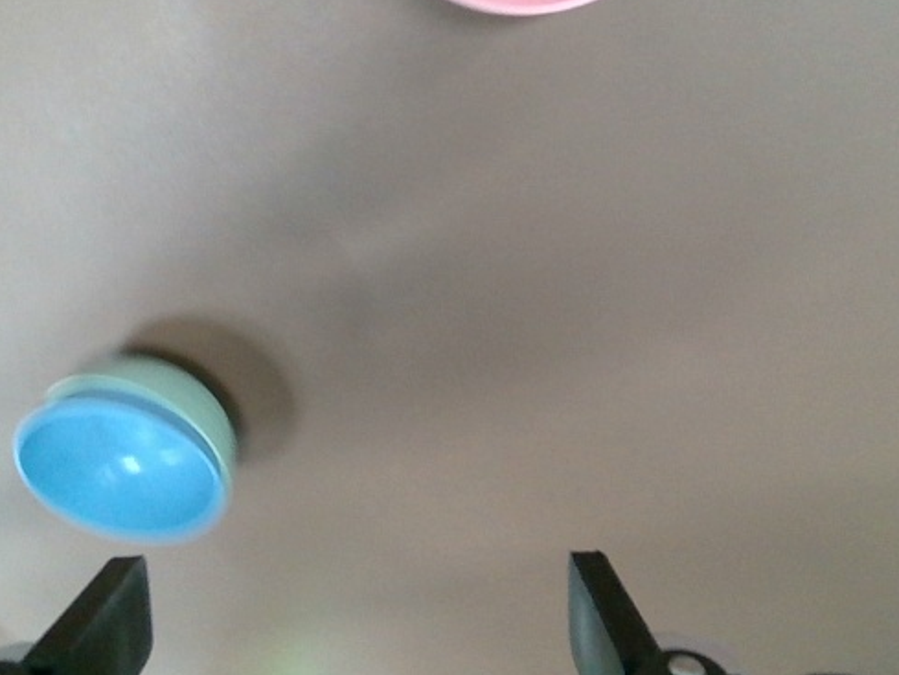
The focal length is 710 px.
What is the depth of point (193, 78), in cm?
37.4
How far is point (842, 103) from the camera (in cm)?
31.7
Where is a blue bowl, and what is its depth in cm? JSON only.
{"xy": [113, 460], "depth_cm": 49.9}
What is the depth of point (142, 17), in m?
0.36
